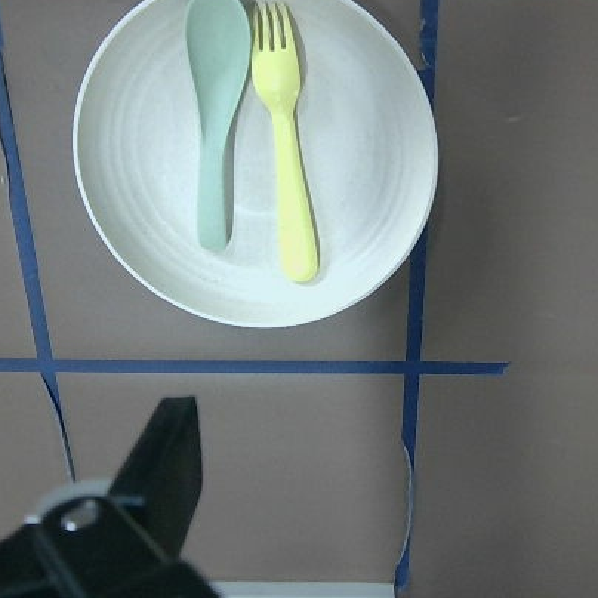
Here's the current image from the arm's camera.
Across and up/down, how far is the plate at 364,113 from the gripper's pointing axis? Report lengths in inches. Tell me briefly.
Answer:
Go 0.5 inches to the left and 2.4 inches up.
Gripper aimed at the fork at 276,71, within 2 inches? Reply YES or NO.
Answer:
NO
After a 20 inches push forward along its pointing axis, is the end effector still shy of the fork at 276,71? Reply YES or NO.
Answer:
NO
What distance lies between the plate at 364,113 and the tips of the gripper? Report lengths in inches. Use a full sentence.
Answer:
Measured from the fingertips, the plate at 364,113 is 10.0 inches away.
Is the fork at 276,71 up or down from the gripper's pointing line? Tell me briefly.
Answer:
The gripper should go up.
